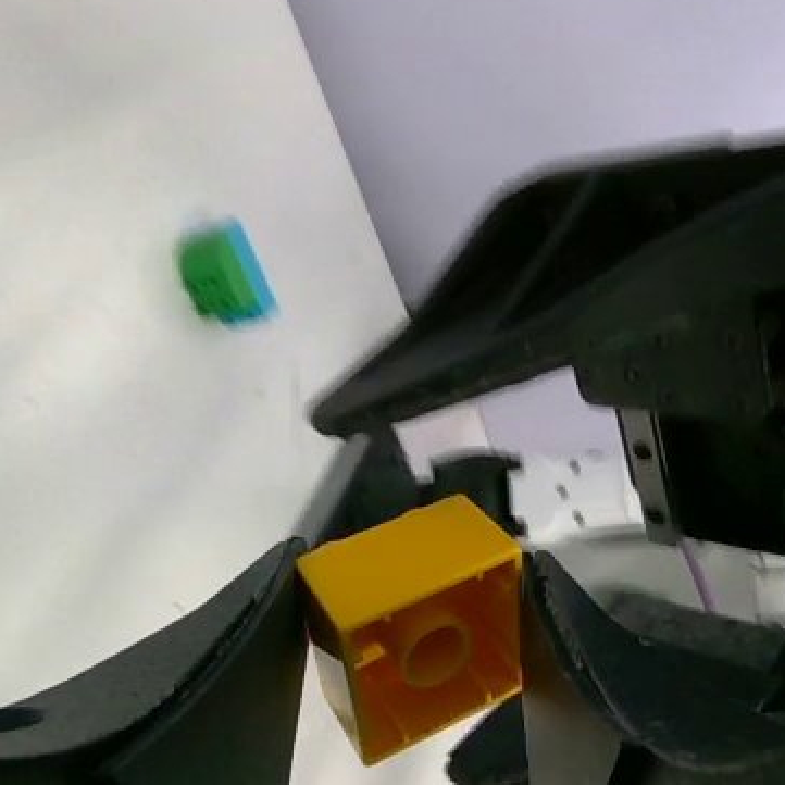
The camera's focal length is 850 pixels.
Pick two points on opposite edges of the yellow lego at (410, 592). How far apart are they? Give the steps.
Real size ≈ 3.4 cm
Opposite edges: (384, 524), (460, 718)
Size in the image = sqrt((460 - 384)^2 + (718 - 524)^2) = 208 px
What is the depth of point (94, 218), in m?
0.460
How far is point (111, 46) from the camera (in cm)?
48.7
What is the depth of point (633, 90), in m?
0.706
